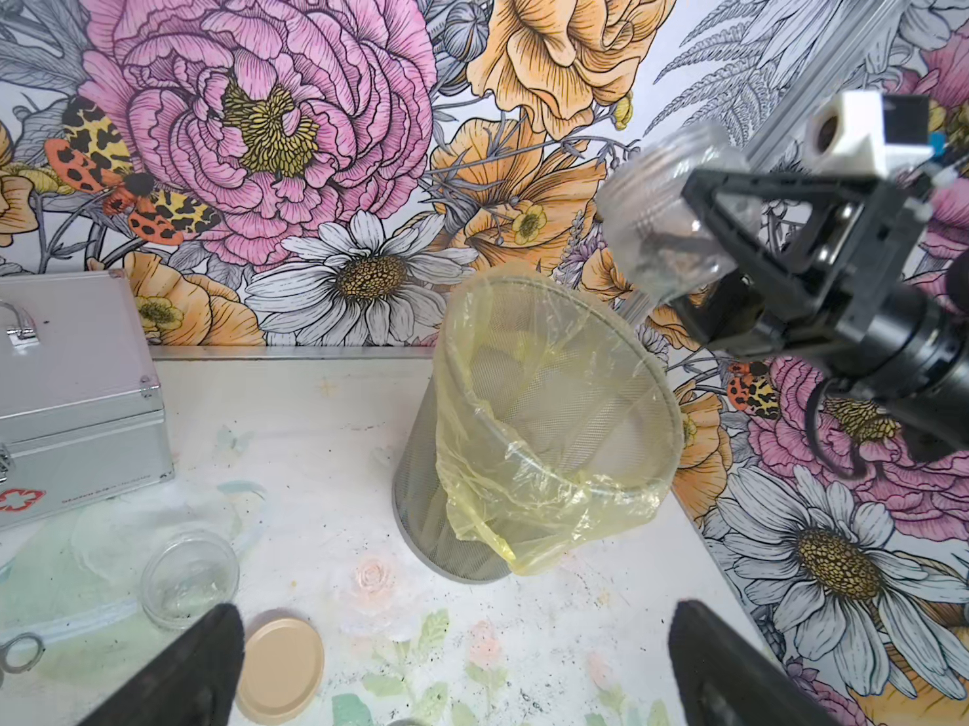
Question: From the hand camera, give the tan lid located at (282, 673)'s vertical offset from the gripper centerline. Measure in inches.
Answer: Down 13.2 inches.

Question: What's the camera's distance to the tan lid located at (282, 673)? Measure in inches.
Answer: 16.6 inches.

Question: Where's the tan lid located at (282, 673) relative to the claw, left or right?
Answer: Left.

